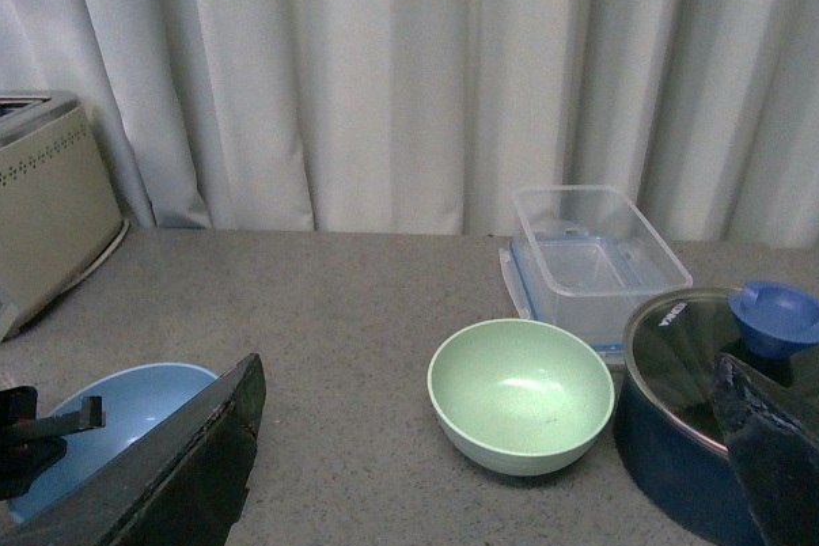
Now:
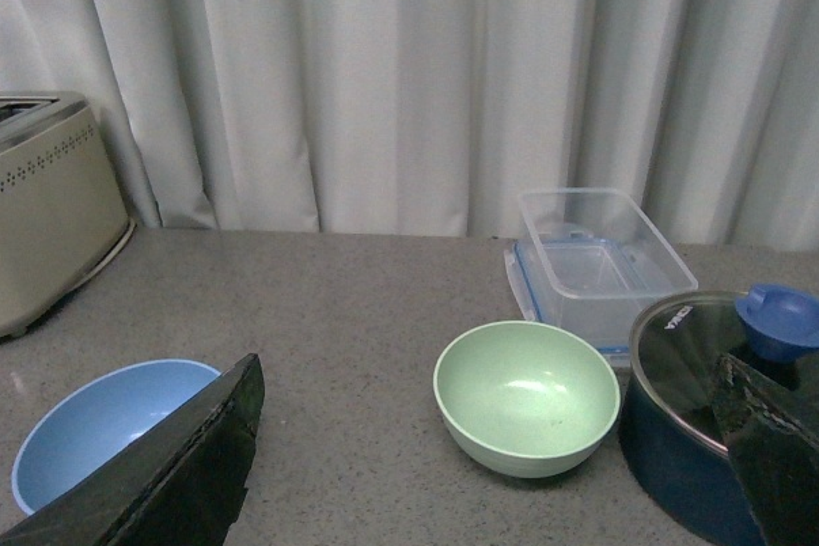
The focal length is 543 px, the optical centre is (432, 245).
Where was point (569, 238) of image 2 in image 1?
[564, 235]
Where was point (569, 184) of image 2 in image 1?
[564, 181]
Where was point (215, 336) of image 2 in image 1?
[209, 335]
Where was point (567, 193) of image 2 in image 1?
[562, 190]
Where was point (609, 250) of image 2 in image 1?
[604, 247]
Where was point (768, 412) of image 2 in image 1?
on the gripper
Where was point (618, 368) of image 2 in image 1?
[613, 366]
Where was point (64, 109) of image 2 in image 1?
[56, 108]
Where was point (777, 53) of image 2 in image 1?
[771, 50]
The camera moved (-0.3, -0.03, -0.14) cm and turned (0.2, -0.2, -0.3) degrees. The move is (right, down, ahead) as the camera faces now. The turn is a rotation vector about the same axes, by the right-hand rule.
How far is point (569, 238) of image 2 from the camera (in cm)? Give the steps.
Match in image 1: (564, 235)
Lens distortion: small
Without the rotation = (564, 235) rotated by (-0.2, 0.2, 0.3) degrees = (566, 238)
Disparity in x = 566 - 569 = -3 px, too small to triangulate
Depth ≈ 67.1 cm
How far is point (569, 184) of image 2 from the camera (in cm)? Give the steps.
Match in image 1: (564, 181)
Lens distortion: small
Without the rotation = (564, 181) rotated by (-0.2, 0.2, 0.3) degrees = (566, 184)
Disparity in x = 566 - 569 = -3 px, too small to triangulate
Depth ≈ 67.5 cm
